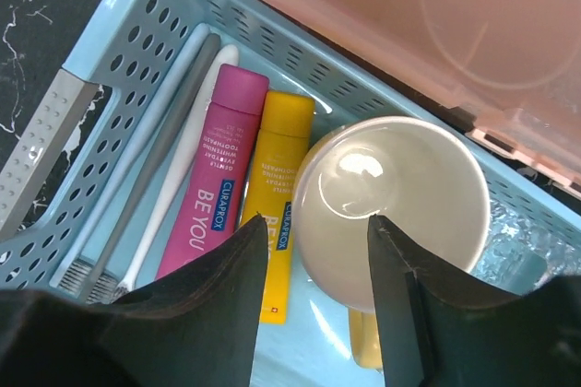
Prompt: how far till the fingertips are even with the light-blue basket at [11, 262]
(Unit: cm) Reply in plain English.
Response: 0.7 cm from the fingertips.

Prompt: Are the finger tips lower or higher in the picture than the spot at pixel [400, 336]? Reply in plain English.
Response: The finger tips are higher in the picture.

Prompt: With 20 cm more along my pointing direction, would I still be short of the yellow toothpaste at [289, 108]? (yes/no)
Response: no

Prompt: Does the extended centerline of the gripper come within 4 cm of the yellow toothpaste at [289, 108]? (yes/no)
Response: yes

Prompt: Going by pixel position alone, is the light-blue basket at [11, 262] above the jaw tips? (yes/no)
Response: No.

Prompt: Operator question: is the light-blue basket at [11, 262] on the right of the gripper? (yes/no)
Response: no

